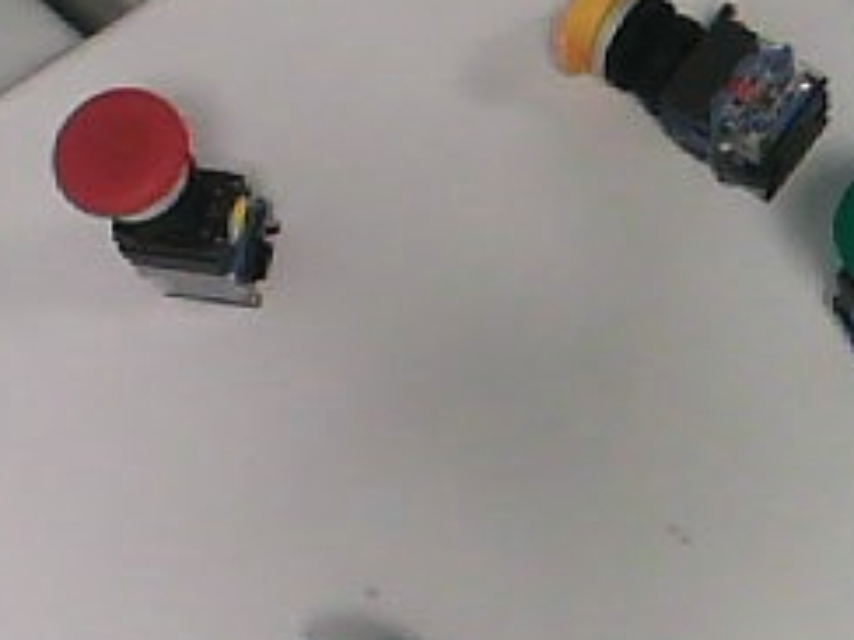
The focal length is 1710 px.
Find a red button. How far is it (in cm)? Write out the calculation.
Pixel: (127, 141)
Edge pixels: (54, 152), (190, 152)
Size in pixels = 190 - 54 = 136 px
Real size ~ 3.8 cm
Distance from the camera = focal length * real size / size in pixels = 1710 * 3.8 / 136 = 47.8 cm
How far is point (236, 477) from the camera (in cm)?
51.4
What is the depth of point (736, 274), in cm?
50.6
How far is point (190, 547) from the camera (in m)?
0.510
